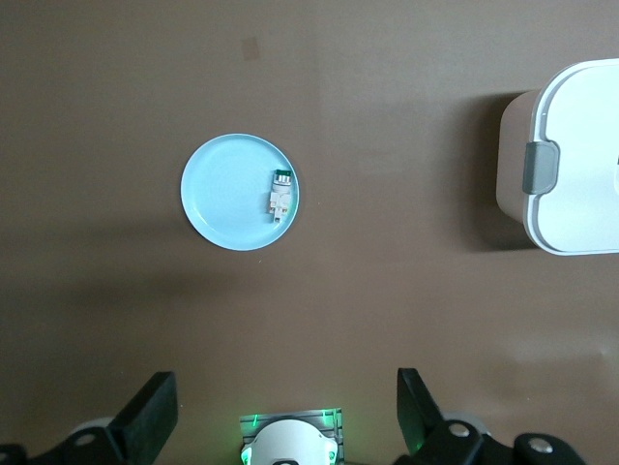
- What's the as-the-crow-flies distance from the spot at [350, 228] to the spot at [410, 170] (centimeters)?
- roughly 13.5 cm
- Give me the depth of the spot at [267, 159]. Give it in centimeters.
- roughly 58.8 cm
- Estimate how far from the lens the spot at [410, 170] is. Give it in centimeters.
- roughly 60.5 cm
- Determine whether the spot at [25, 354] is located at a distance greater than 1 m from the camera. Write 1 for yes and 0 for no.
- 0
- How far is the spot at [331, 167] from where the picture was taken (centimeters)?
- roughly 59.9 cm
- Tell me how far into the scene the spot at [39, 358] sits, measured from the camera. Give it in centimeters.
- roughly 66.8 cm
